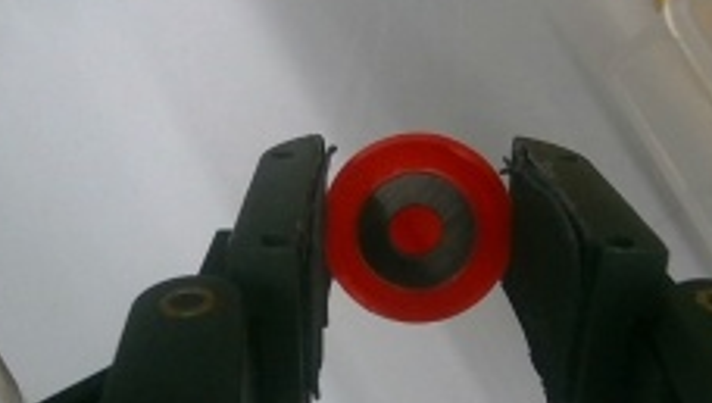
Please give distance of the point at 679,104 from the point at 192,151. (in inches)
8.1 in

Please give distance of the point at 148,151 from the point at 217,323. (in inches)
8.9 in

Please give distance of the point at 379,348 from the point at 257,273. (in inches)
8.1 in

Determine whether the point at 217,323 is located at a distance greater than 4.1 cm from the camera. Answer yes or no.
yes

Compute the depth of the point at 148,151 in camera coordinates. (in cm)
28.2 cm

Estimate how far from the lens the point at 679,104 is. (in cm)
28.3 cm

